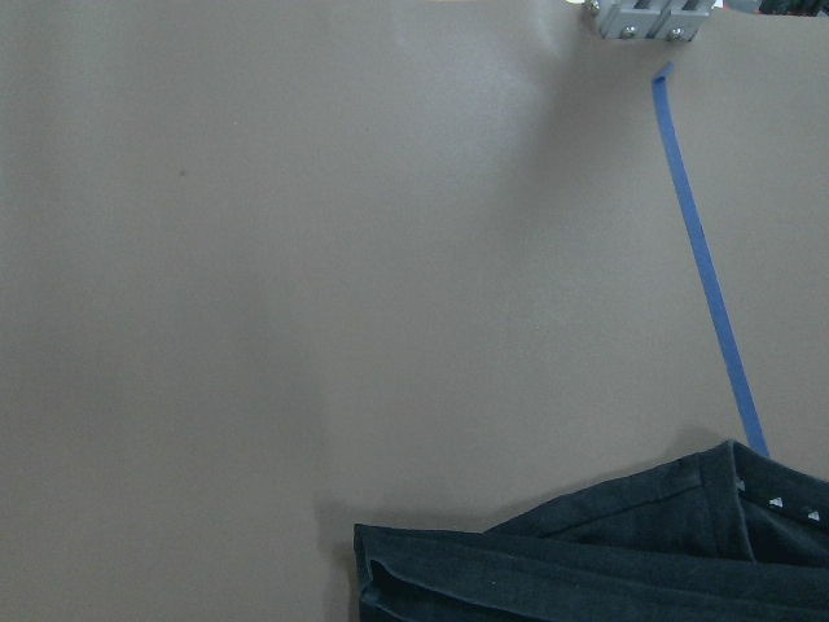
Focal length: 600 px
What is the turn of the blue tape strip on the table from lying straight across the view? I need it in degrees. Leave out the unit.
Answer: 84
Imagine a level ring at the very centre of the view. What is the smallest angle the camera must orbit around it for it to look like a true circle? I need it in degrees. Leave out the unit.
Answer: 21
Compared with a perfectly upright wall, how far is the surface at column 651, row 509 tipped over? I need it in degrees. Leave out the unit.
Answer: 85
